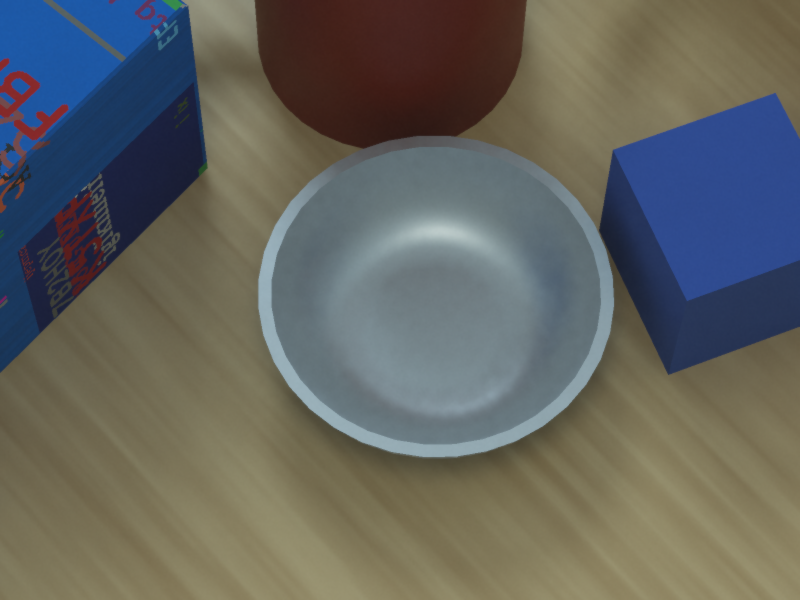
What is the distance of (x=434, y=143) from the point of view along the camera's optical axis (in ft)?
2.035

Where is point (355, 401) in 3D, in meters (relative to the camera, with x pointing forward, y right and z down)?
(0.609, -0.010, 0.023)

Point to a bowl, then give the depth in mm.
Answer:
[435,296], 624 mm

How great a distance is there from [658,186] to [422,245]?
0.211 ft

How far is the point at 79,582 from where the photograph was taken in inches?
23.50

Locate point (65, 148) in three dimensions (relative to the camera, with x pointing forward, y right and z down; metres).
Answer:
(0.569, -0.072, -0.033)

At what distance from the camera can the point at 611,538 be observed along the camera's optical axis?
0.603 m

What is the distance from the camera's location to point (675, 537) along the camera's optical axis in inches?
23.74

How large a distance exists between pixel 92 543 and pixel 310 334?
0.070 m

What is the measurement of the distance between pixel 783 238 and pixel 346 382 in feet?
0.349

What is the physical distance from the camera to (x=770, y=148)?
1.968 ft

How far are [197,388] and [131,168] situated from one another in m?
0.055

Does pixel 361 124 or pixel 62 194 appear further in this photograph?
pixel 361 124

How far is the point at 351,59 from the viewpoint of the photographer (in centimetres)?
60.8

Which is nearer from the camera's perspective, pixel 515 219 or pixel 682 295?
pixel 682 295

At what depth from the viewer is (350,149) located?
0.645 metres

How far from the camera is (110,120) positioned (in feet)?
1.899
